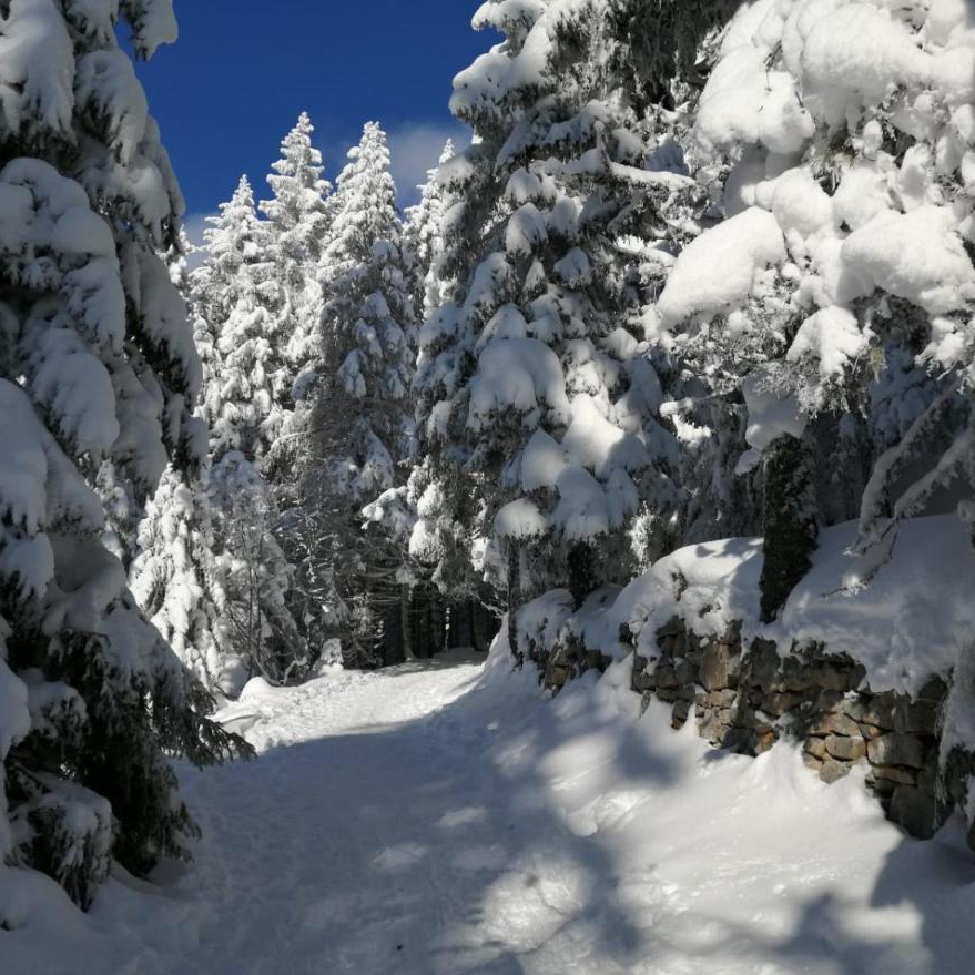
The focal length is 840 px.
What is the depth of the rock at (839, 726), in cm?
630.5
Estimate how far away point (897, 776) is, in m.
5.738
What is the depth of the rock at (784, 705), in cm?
706.6
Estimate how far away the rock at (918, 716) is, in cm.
567.2
